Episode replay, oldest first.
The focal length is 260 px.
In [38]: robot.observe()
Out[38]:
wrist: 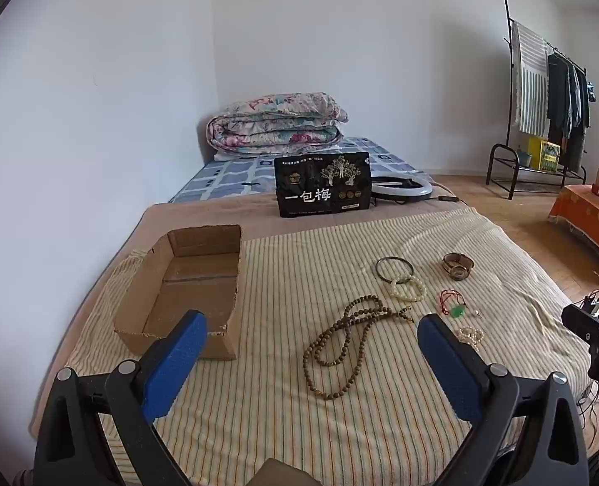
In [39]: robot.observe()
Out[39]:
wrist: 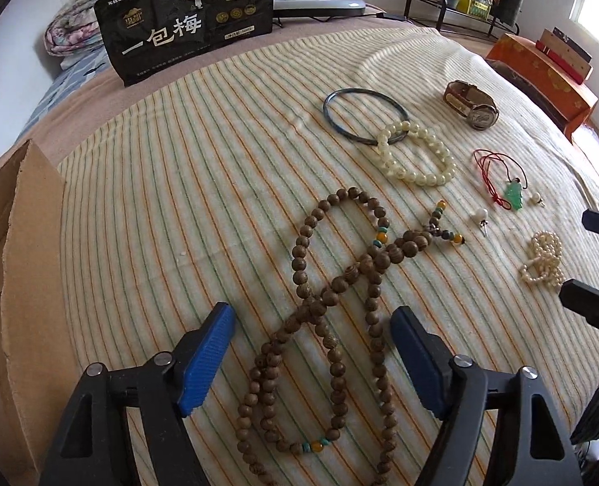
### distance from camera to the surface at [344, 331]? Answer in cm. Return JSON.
{"estimate_cm": 11.4}

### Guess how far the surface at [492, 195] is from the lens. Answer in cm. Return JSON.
{"estimate_cm": 14.7}

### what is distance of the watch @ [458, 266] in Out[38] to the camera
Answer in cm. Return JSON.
{"estimate_cm": 38.6}

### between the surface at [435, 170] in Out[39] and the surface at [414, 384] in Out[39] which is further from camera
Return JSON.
{"estimate": "surface at [435, 170] in Out[39]"}

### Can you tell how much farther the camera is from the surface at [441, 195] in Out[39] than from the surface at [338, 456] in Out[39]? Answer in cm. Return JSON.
{"estimate_cm": 5.9}

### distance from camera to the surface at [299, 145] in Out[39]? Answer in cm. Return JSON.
{"estimate_cm": 16.3}

